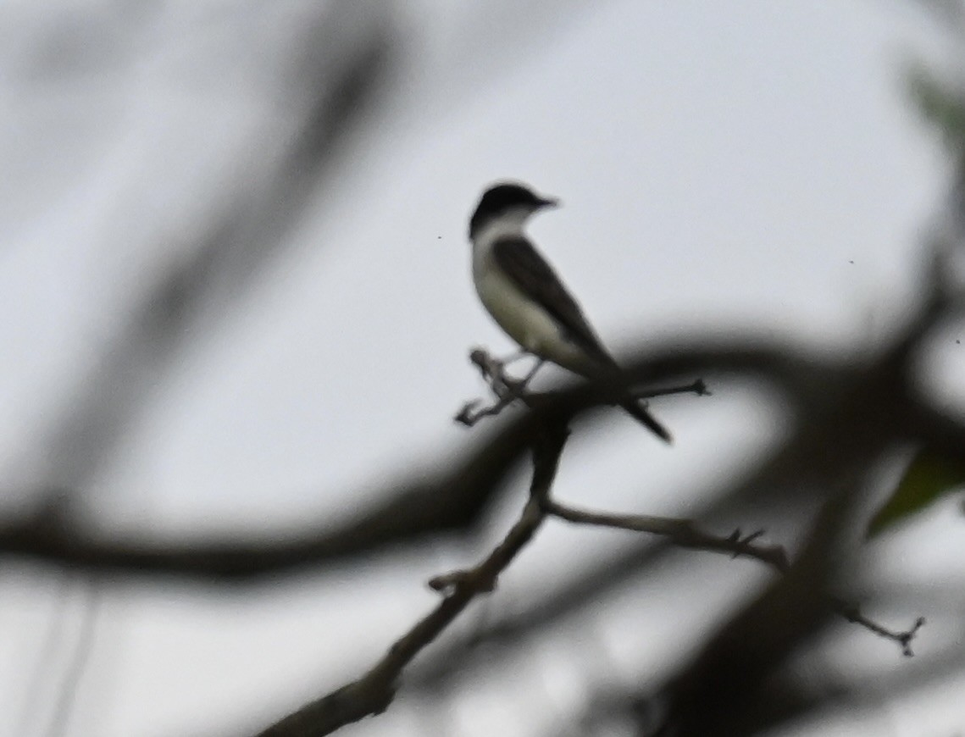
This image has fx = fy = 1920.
[request] Tell me if the eastern kingbird is nearer to the camera than 20 inches. (Y/N)
[reply] N
[request] At what distance from the camera does the point at [896, 398] appear, in inches? Leave out the unit.
[reply] 18.6
[request] What is the distance between the camera and the point at [497, 252], in inches? Leave out the unit.
[reply] 45.0
[request] How much distance separates the camera from the point at [867, 454], in inches? Leave out the unit.
[reply] 18.8
[request] How far off is the point at [892, 513] from whoever took this picture, in inches? Leave out the unit.
[reply] 19.7
[request] Kindly provide the distance between the eastern kingbird at [535, 292] and the point at [896, 398]. In inches, please. Leave out the unit.
[reply] 25.0
[request] how far away is the point at [497, 252] from the point at [867, 454]
In inches, please. Leave out the unit.
[reply] 26.7
